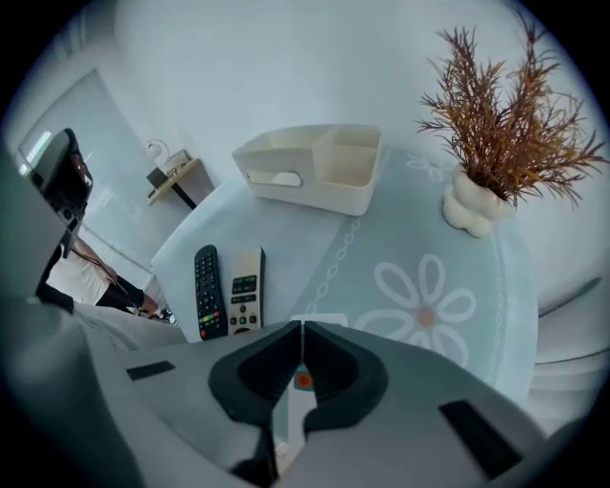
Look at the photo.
Determine whether the organizer at (x=318, y=194) is positioned farther from the camera than the spot at pixel (x=205, y=161). Answer yes or no. No
From this vantage point, how far off is the spot at pixel (x=404, y=218), in cm? A rough figure will do. Tell me briefly. Maybe 19cm.
How far is the organizer at (x=318, y=194) away from the spot at pixel (x=354, y=235), in cm? A rough figure will do. Tell me briefly. About 8cm apart.
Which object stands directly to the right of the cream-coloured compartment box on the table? A white vase of reddish-brown foliage
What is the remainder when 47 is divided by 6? Five
From the spot at pixel (x=205, y=161), how far is the spot at pixel (x=404, y=218), in cm? A rough figure will do. Tell me briefly. Around 154cm, point to point.
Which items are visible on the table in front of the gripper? The table holds two remote controls, a cream compartment box and a white vase with reddish-brown foliage.
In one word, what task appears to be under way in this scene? Tidying
